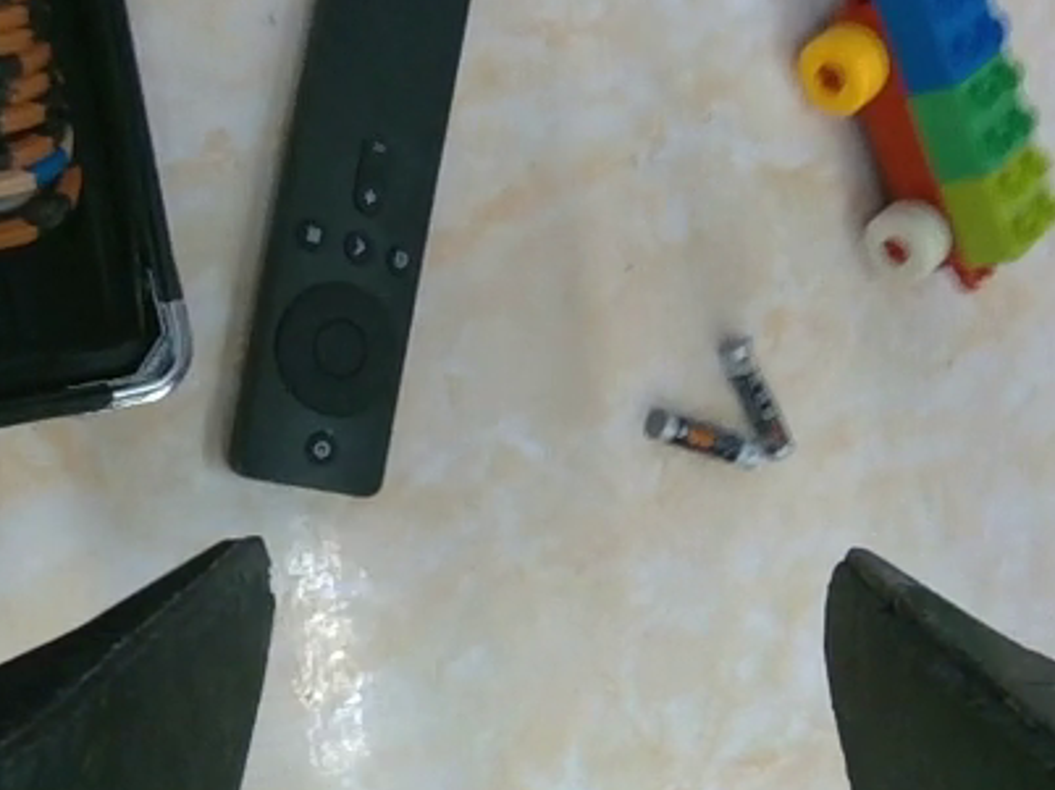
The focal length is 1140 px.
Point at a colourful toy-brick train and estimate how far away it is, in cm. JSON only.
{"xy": [909, 69], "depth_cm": 36.5}
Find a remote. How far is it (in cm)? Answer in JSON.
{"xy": [352, 200], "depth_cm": 27.6}
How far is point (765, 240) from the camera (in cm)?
37.5
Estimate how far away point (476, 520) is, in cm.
31.4
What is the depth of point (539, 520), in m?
0.326
